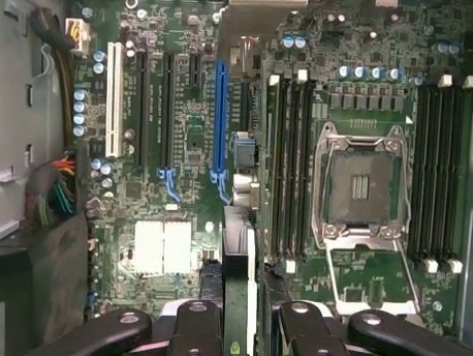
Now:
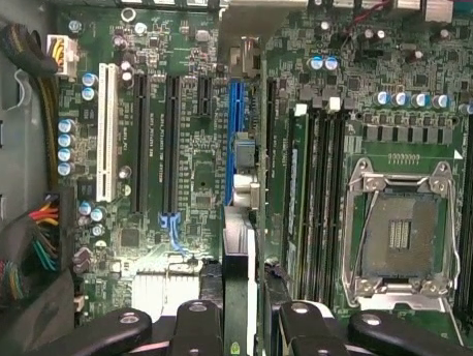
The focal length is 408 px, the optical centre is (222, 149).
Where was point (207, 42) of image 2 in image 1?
[197, 26]
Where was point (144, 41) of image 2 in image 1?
[144, 25]
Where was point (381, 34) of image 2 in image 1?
[341, 18]
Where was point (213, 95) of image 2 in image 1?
[202, 70]
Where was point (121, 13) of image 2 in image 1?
[125, 2]
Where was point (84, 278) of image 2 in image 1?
[95, 224]
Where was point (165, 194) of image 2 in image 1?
[163, 152]
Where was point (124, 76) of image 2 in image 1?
[128, 53]
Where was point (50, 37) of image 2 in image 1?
[68, 20]
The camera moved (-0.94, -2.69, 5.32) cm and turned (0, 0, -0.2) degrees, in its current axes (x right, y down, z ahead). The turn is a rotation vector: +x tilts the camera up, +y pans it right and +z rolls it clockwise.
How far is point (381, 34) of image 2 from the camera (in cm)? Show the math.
In image 1: (341, 18)
Lens distortion: small
With the camera's turn undone = (341, 18) rotated by (0, 0, 0.2) degrees = (341, 18)
Shift in x = 341 - 381 = -40 px
Pixels from centre = 341 - 222 = 119 px
Depth = (focal length × move right - pixels from centre × move ahead) / shift = (408 × (-0.94) - 119 × 5.32) / (-40) = (-383.52 - 633.08) / (-40) = -1016.6 / (-40) = 25.4 cm
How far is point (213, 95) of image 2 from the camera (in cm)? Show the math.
In image 1: (202, 70)
Lens distortion: small
With the camera's turn undone = (202, 70) rotated by (0, 0, 0.2) degrees = (202, 70)
Shift in y = 70 - 95 = -25 px
Pixels from centre = 70 - 149 = -79 px
Depth = (focal length × move down - pixels from centre × move ahead) / shift = (408 × (-2.69) - (-79) × 5.32) / (-25) = (-1097.52 - (-420.28)) / (-25) = -677.24 / (-25) = 27.1 cm
